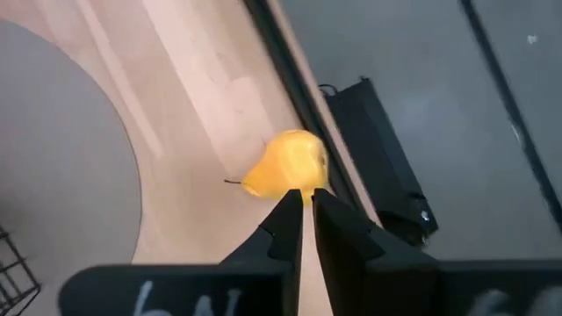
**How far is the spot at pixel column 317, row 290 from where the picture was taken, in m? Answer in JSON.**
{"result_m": 0.327}

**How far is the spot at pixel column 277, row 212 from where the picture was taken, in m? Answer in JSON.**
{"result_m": 0.084}

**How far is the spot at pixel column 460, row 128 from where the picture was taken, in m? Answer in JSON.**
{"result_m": 1.446}

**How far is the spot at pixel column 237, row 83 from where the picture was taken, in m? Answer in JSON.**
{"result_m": 0.315}

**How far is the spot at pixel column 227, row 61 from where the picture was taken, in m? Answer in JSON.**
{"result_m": 0.314}

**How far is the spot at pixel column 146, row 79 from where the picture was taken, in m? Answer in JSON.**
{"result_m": 0.296}

